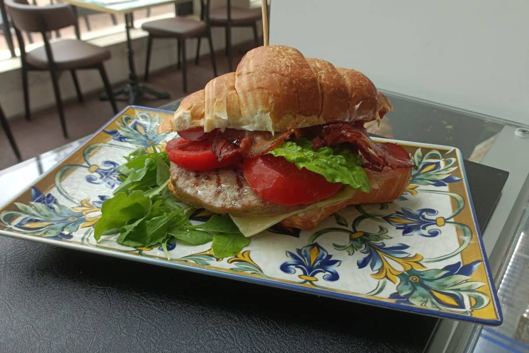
> Checking: how far is the croissant top half located at (x=281, y=95) from my camera right now?
a: 110 mm b: 203 mm c: 374 mm
c
> Estimate how far from the lens the croissant sandwich located at (x=283, y=143) is.
a: 379 mm b: 2281 mm c: 689 mm d: 1254 mm
a
> how wide would u say the croissant sandwich located at (x=283, y=143) is
a: 81 mm b: 156 mm
b
> What would a ruler say the croissant top half located at (x=281, y=95) is, lengthwise?
a: 134 mm b: 62 mm c: 198 mm d: 91 mm
a
